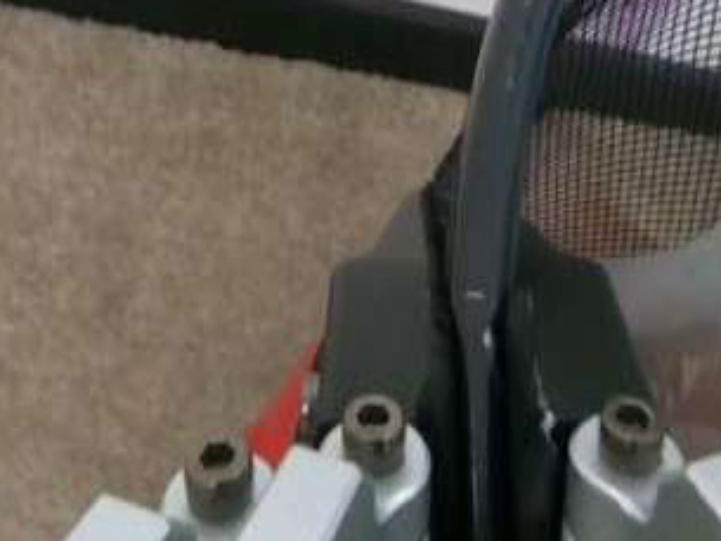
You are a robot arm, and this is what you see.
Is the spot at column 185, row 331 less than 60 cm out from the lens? yes
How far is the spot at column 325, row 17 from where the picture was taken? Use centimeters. approximately 44.5 cm
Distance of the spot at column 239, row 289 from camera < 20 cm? no
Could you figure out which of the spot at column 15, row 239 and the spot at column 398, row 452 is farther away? the spot at column 15, row 239
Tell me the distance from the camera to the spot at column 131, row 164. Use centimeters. approximately 41.5 cm
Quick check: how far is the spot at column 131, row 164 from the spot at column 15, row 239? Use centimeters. approximately 6.5 cm
